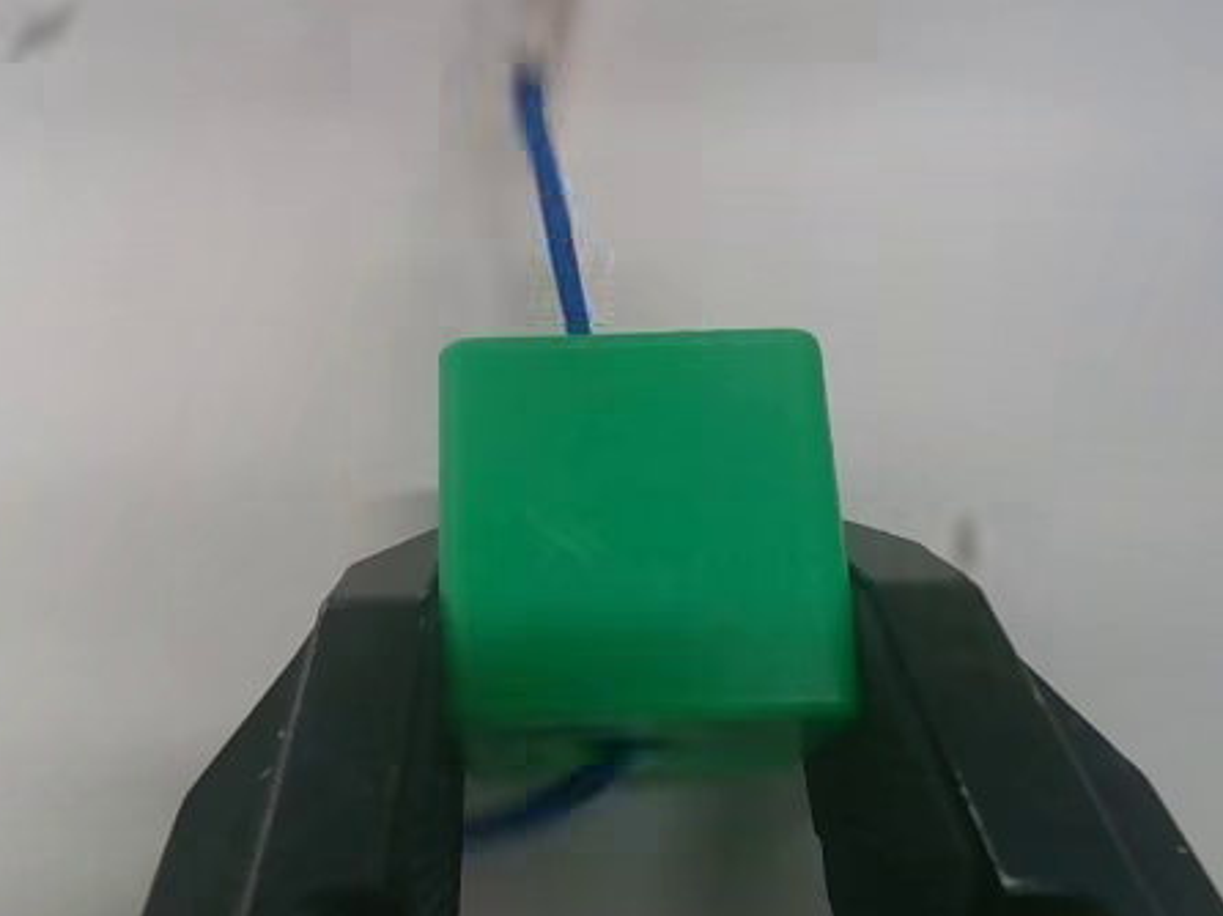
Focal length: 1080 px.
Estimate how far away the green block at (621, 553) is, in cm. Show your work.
Actual span: about 2.8 cm
Edges: (441, 559), (841, 546)
Span in pixels = sqrt((841 - 441)^2 + (559 - 546)^2) = 400 px
Distance = focal length * actual span / span in pixels = 1080 * 2.8 / 400 = 7.6 cm
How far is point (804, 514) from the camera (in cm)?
7.5
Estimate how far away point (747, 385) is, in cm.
7.8
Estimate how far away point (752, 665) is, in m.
0.073
